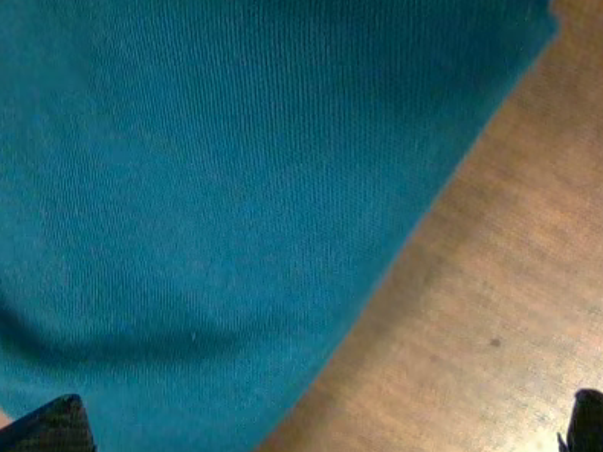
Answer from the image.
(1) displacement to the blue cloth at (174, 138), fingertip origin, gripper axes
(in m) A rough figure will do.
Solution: 0.04 left, 0.04 up and 0.06 forward
